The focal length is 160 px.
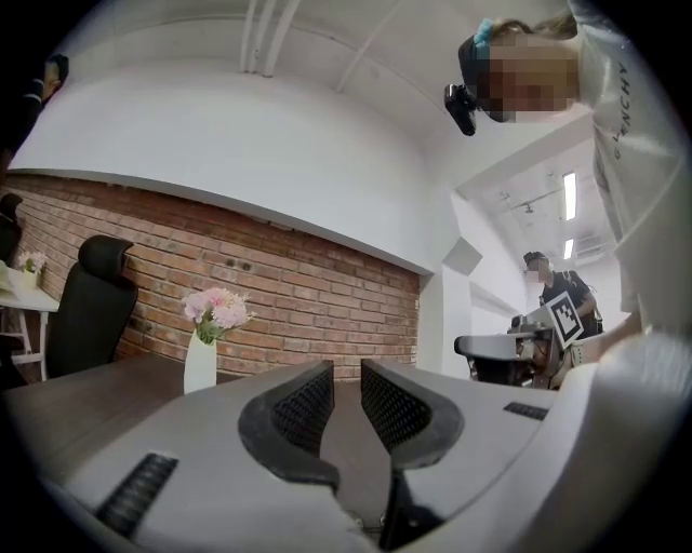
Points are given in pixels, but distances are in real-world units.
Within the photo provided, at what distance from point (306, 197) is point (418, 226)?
799 mm

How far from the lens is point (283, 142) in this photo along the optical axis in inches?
28.46

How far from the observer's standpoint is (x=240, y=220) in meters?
0.689

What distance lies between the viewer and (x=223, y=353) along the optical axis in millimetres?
545

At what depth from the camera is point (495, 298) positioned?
5.066 feet

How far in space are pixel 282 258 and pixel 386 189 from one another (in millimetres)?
809

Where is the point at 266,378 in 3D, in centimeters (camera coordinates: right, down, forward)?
(-4.4, 5.4, 7.3)

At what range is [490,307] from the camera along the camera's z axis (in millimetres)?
1713

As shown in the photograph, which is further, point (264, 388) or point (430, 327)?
point (430, 327)

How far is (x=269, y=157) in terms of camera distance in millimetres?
668

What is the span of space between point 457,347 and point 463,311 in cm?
109.8

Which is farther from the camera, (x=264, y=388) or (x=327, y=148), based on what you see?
(x=327, y=148)

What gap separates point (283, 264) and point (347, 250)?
371 mm

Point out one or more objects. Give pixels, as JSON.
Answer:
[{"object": "black office chair", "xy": [92, 308]}]

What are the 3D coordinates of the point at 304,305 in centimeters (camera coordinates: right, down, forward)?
(-21.3, 13.6, 75.8)

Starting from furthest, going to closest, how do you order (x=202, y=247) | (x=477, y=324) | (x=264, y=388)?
(x=477, y=324)
(x=202, y=247)
(x=264, y=388)

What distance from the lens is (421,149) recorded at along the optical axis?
151.9 cm

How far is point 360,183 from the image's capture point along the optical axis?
0.905 meters
